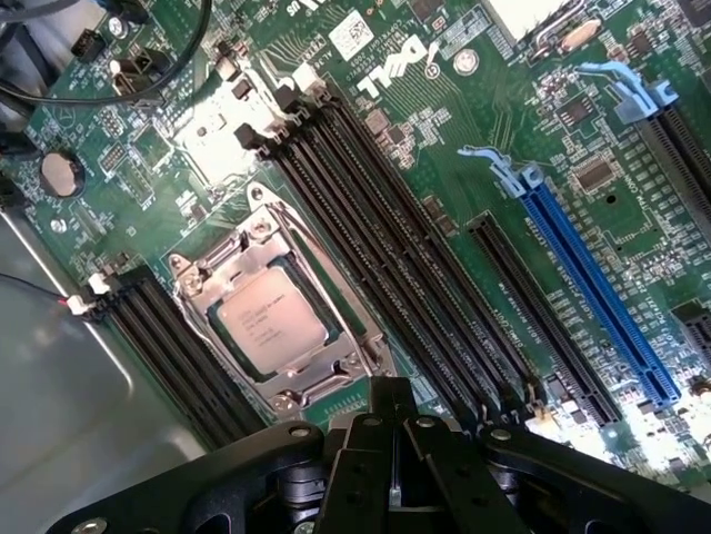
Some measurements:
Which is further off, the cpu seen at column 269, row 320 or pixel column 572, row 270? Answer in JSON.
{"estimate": "cpu seen at column 269, row 320"}

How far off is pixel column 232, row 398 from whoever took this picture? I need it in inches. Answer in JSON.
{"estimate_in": 9}

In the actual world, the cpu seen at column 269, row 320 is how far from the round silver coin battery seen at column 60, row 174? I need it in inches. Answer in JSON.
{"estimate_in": 5}

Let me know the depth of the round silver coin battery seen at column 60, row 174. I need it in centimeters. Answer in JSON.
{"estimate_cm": 21}

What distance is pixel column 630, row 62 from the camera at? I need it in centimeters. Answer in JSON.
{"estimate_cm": 14}

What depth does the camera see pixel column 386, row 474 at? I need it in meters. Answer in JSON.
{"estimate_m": 0.08}

